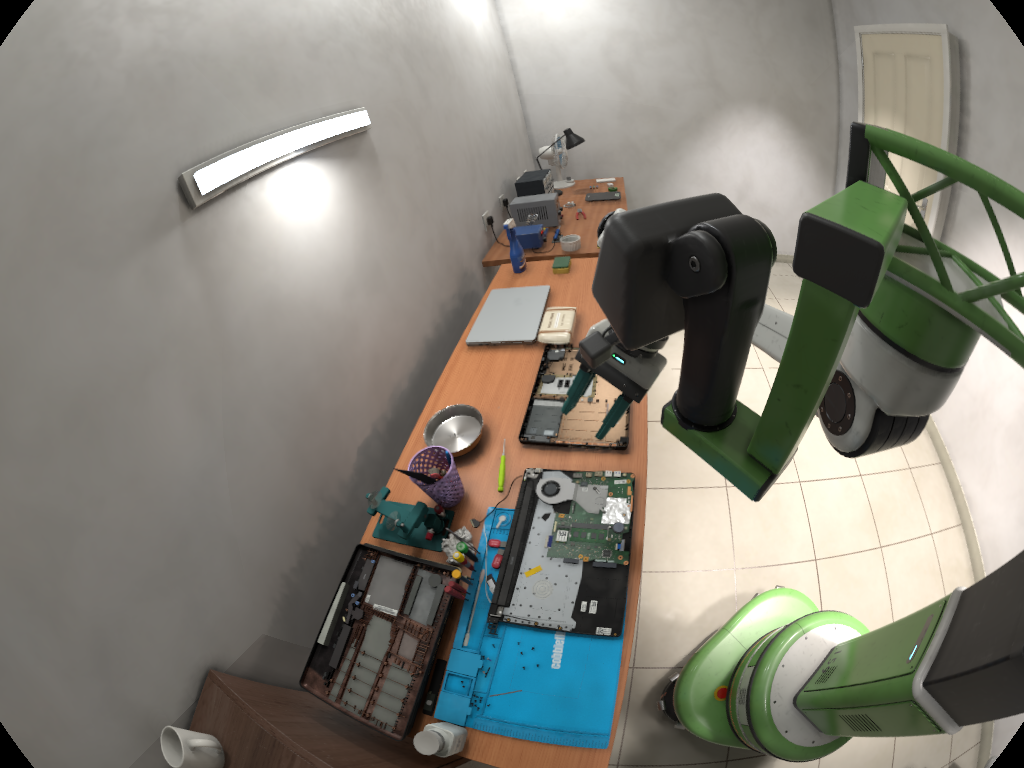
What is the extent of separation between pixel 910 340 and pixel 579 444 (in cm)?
67.1

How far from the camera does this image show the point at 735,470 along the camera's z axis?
0.208 metres

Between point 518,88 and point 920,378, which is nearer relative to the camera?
point 920,378

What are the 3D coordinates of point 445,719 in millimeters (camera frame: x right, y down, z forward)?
(-109, 552, 424)

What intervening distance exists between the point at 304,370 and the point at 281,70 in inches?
28.30

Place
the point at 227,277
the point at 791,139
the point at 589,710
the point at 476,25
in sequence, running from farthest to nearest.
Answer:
the point at 791,139 → the point at 476,25 → the point at 227,277 → the point at 589,710

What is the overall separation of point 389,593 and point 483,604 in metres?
0.180

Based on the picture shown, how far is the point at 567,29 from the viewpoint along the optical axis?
170.4 cm

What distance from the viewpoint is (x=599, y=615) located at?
52.2 centimetres

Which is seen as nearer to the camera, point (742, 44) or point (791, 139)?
point (742, 44)

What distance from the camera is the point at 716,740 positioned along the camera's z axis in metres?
0.542

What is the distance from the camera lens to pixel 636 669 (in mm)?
944

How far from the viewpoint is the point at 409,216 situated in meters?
1.080

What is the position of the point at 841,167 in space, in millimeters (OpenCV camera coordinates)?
(2539, -1669, 1677)

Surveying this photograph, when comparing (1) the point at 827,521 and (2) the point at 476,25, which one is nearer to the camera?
(1) the point at 827,521

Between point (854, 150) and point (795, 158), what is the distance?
3.030 metres

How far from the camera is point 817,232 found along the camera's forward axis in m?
0.103

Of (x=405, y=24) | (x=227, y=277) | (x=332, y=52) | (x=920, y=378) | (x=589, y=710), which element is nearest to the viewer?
(x=920, y=378)

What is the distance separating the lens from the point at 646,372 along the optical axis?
15.32 inches

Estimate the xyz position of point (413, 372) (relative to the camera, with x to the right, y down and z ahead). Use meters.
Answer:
(-0.314, -0.037, 1.152)

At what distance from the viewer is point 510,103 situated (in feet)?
6.527

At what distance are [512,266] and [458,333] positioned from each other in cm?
34.9

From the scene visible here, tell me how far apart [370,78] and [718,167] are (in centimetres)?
251.7
